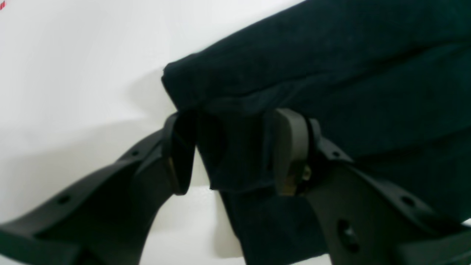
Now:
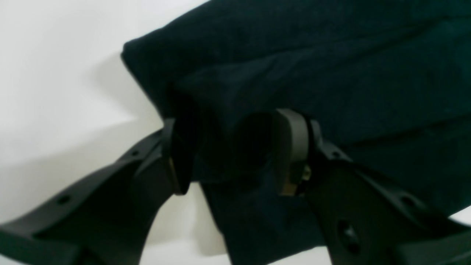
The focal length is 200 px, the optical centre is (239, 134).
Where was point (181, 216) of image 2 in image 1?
[201, 221]
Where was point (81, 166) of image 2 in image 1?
hidden
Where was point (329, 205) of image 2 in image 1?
on the gripper
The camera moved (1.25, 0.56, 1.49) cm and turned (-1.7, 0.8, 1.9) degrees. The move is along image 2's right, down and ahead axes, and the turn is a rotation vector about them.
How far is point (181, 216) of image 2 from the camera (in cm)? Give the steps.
Same point in image 1: (201, 221)
Lens distortion: small
Corrected for the turn = (201, 221) rotated by (1.7, -0.8, -1.9) degrees = (201, 215)
Parallax in x = 201 - 181 = 20 px
Pixels from centre = 201 - 239 = -38 px
Depth = (focal length * move right - pixels from centre * move ahead) / parallax = (200 * 1.25 - (-38) * 1.49) / 20 = (250 - (-56.62)) / 20 = 306.62 / 20 = 15.3 cm
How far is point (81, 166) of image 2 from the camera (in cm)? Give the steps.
Same point in image 1: hidden, so can't triangulate
Depth by eye ≈ 15.0 cm
